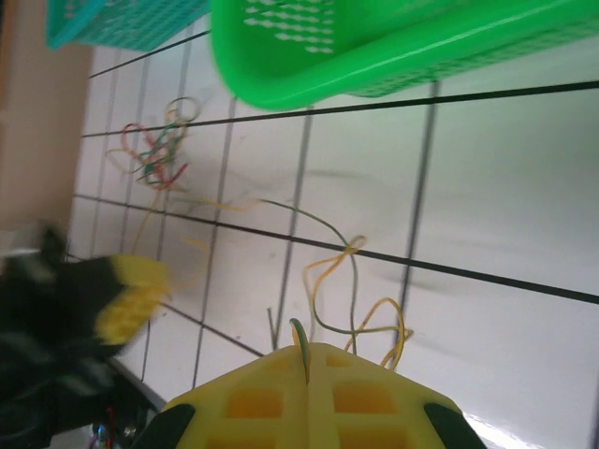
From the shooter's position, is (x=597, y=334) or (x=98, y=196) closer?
(x=597, y=334)

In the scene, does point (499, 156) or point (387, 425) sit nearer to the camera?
point (387, 425)

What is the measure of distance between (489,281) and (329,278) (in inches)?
4.16

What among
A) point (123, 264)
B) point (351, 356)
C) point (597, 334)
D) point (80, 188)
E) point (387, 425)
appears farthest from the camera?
point (80, 188)

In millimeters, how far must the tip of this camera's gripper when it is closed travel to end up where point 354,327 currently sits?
163

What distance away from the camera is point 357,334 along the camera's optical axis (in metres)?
0.247

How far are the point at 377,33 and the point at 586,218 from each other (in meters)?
0.170

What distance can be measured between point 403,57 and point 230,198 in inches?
9.41

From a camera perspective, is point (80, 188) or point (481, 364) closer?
point (481, 364)

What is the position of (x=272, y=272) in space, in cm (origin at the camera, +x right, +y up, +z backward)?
(-2.2, -3.6, -30.3)

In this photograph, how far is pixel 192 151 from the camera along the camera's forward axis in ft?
1.298

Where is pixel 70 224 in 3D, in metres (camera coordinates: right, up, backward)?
(-0.392, 0.008, -0.629)

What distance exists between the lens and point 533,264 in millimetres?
184

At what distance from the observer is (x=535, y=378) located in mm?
180

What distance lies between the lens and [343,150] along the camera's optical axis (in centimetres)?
26.5

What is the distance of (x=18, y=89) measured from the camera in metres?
0.612

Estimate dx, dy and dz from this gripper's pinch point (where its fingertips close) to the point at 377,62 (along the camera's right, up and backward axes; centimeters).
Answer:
(2.8, 9.7, -4.6)

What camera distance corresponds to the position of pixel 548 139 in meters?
0.184

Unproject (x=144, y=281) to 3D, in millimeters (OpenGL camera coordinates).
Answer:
(-109, -37, -259)

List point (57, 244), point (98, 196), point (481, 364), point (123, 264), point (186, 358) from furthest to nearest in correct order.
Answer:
point (98, 196) → point (186, 358) → point (57, 244) → point (123, 264) → point (481, 364)

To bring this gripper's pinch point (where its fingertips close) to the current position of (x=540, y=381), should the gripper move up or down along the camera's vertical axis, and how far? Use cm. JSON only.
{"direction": "down", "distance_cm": 4.0}

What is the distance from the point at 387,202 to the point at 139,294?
0.182m

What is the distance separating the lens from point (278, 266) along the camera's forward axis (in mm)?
300

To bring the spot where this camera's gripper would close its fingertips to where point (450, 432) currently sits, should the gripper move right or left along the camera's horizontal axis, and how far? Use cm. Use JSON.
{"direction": "right", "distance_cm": 2.1}

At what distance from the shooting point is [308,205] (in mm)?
283

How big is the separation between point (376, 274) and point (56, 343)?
0.675ft

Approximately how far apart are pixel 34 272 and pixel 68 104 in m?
0.543
